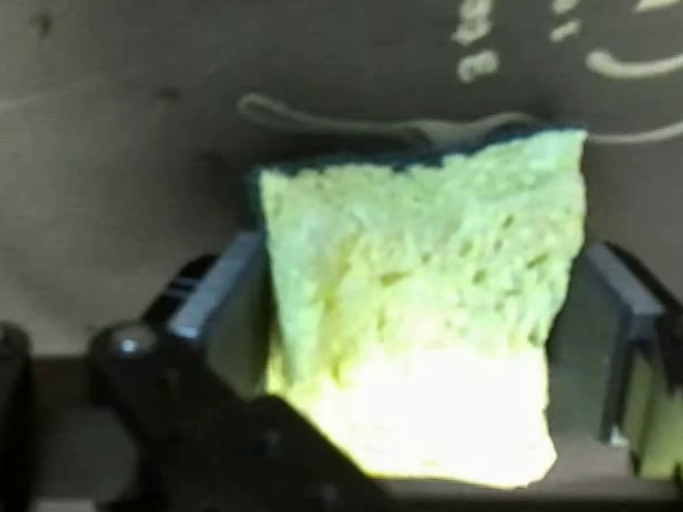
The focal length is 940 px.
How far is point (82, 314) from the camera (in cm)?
17.7
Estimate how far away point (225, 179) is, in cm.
15.7
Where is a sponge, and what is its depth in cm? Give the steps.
Position in the image: (421, 245)
Edges: (277, 307), (559, 307)
Apparent size = 559 - 277 = 282 px
Actual size: about 4.5 cm
Depth = focal length * actual size / apparent size = 940 * 4.5 / 282 = 15.0 cm
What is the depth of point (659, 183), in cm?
16.5
